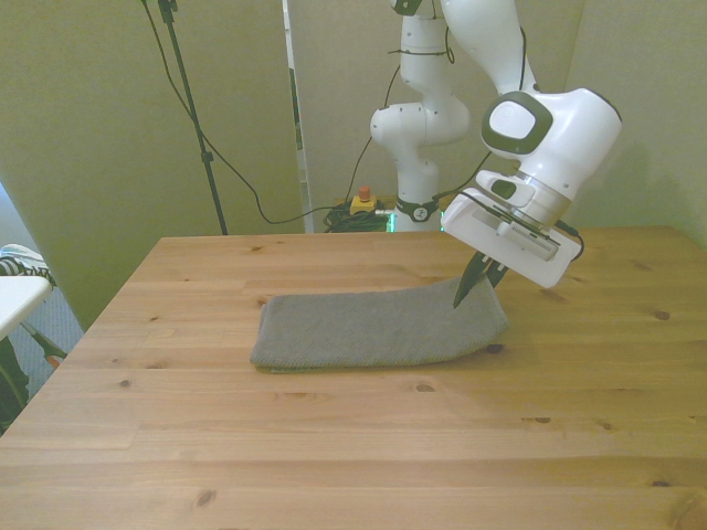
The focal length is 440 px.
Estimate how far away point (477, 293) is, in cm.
67.0
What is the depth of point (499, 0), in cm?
66.5
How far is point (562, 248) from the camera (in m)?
0.630
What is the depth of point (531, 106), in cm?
59.0
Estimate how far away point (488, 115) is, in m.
0.634
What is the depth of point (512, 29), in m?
0.692
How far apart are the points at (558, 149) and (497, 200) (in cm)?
9.8
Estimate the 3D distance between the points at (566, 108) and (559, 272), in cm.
22.8
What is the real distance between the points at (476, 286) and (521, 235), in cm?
10.1
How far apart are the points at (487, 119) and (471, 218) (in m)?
0.147
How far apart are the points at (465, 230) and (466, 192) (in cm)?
5.4
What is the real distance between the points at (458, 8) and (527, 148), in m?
0.272
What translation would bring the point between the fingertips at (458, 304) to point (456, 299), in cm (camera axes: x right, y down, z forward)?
-0.6, -0.8, -0.8
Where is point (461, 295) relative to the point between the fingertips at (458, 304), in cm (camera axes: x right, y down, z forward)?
-0.1, -1.5, -1.7
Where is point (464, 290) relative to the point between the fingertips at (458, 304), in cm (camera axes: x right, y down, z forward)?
0.4, -2.2, -2.0
